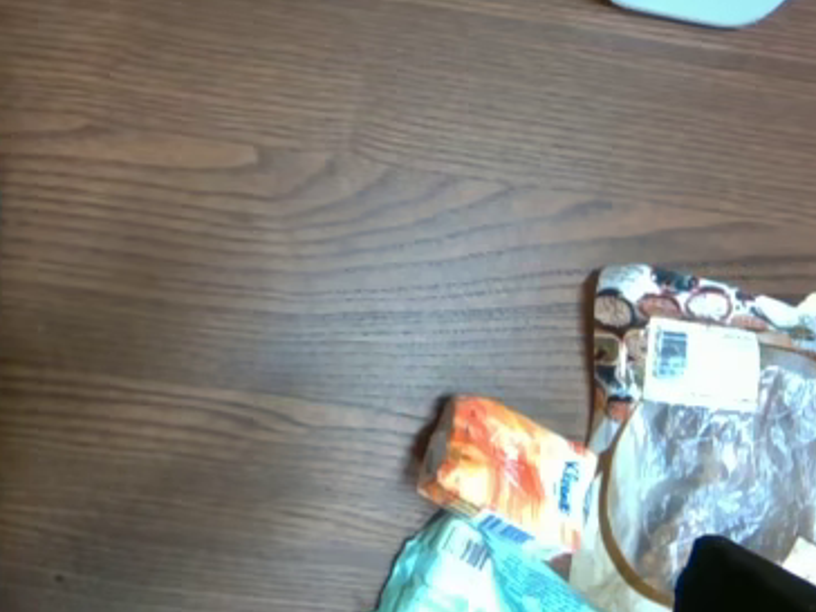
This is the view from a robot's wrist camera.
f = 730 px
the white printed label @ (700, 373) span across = 1.9 in
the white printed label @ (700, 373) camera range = 13.4 in
